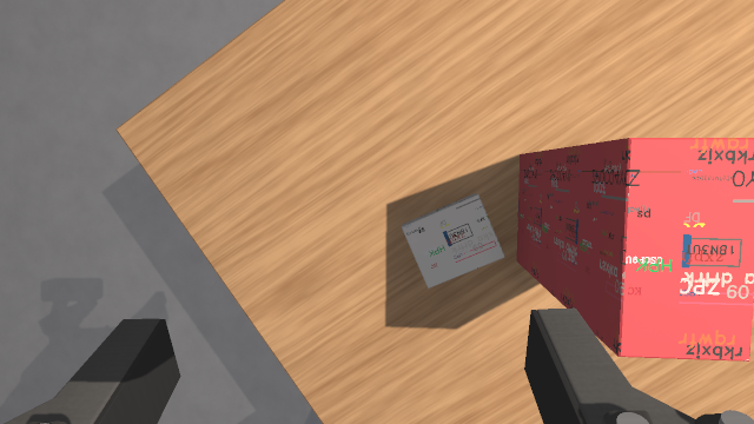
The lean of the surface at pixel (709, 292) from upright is 90°.
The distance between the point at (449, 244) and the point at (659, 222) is 235 millimetres.
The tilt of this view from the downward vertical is 7°.
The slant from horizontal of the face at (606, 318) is 90°.
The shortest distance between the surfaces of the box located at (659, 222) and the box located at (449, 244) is 14 millimetres.
